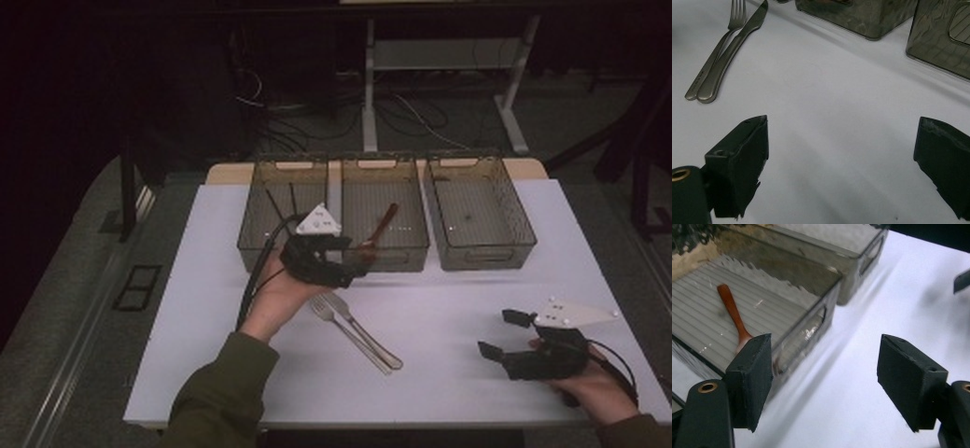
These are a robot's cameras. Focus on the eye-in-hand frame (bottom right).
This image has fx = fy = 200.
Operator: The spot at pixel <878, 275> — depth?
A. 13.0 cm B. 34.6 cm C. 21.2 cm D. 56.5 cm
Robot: B. 34.6 cm
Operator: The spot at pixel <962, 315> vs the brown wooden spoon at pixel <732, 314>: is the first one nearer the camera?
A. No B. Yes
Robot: A. No
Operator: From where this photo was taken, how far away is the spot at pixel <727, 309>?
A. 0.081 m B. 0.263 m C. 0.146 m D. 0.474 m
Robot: B. 0.263 m
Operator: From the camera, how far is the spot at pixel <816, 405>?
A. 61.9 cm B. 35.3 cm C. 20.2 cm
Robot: C. 20.2 cm
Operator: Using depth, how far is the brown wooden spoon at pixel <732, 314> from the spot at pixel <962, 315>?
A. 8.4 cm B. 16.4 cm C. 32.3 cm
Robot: C. 32.3 cm
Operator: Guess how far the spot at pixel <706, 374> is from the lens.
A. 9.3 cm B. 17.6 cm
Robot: B. 17.6 cm
